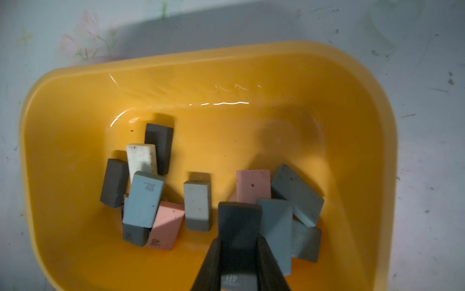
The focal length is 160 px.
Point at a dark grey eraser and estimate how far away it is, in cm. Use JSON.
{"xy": [117, 172], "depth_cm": 16.6}
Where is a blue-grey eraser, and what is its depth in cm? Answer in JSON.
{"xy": [289, 188], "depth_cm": 12.8}
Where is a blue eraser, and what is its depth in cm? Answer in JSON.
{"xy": [306, 235], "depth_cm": 12.8}
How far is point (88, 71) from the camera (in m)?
0.109
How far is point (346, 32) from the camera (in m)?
0.132
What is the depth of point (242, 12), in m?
0.148
